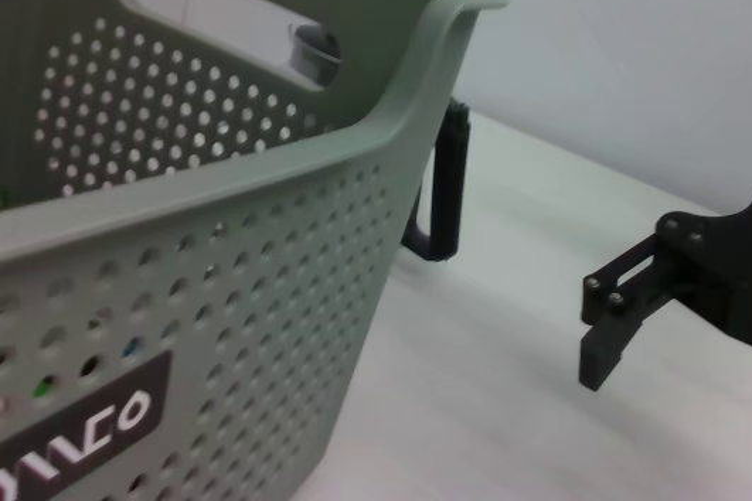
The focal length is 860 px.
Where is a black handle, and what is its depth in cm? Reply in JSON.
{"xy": [435, 246], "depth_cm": 48.2}
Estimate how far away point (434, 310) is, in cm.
47.4
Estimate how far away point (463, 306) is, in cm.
48.9
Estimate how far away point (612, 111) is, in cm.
85.4
